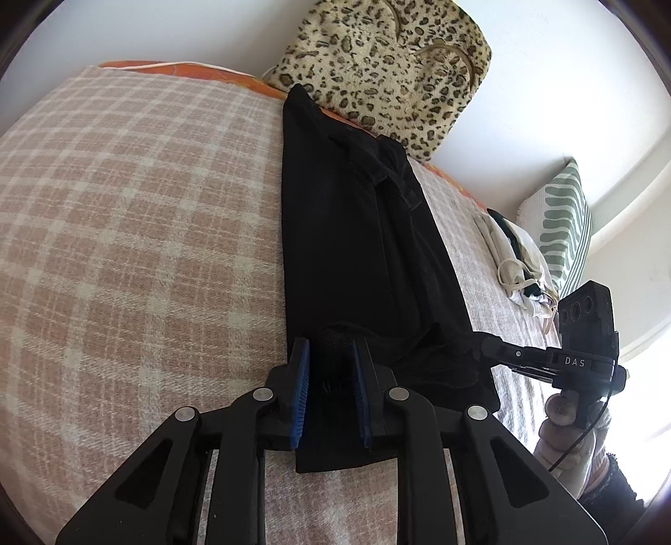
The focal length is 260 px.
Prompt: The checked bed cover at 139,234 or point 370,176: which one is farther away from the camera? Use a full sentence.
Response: Between the checked bed cover at 139,234 and point 370,176, the object deeper in the scene is point 370,176.

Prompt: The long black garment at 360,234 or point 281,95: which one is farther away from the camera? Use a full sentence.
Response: Between the long black garment at 360,234 and point 281,95, the object deeper in the scene is point 281,95.

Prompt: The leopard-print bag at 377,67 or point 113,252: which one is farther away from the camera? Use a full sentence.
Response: Between the leopard-print bag at 377,67 and point 113,252, the object deeper in the scene is the leopard-print bag at 377,67.

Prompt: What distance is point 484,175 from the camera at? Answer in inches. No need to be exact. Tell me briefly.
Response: The depth of point 484,175 is 23 inches.

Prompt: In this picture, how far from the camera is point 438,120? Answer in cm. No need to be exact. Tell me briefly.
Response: The distance from the camera to point 438,120 is 38 centimetres.

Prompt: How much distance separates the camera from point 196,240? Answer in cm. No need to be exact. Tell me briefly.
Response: Point 196,240 appears at a camera distance of 14 centimetres.

